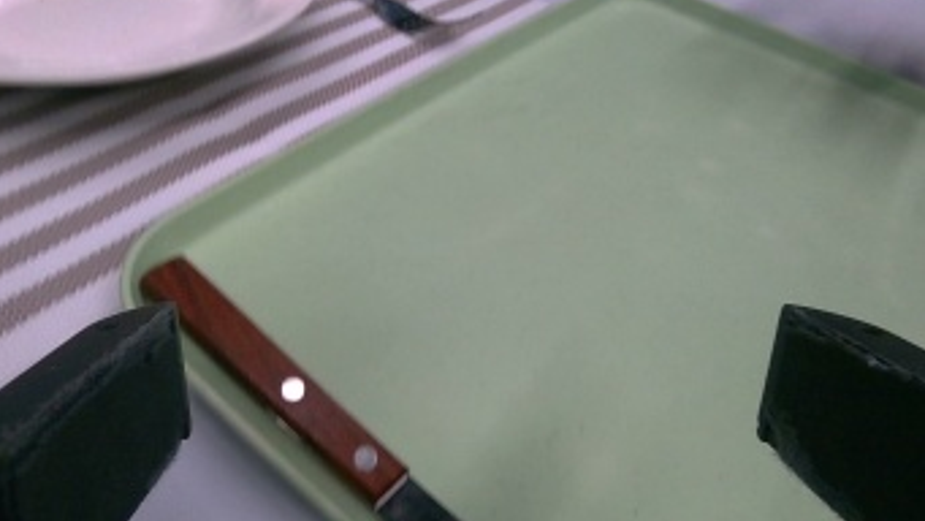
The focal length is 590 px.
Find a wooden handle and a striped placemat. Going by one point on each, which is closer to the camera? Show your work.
Wooden handle: pixel (226, 332), depth ≈ 17.0 cm
Striped placemat: pixel (12, 183), depth ≈ 21.1 cm
Comparison: 17.0 < 21.1
Answer: wooden handle
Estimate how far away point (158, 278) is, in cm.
17.8
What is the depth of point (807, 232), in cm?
24.7
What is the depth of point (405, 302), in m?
0.196
